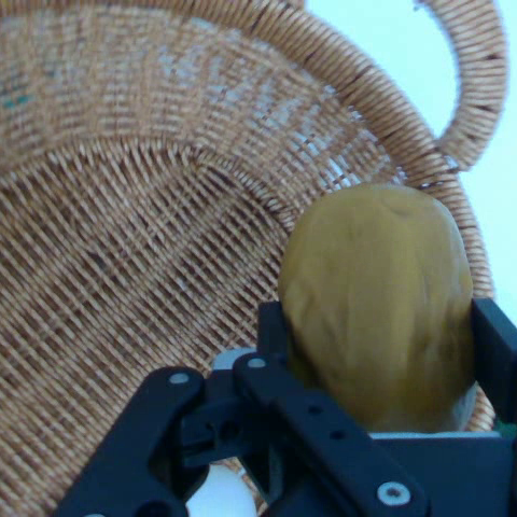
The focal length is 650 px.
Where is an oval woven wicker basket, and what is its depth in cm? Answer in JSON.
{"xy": [87, 270], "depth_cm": 29.0}
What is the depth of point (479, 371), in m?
0.174
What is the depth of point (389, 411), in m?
0.162
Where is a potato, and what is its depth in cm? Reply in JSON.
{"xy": [376, 307], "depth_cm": 16.5}
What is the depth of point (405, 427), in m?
0.164
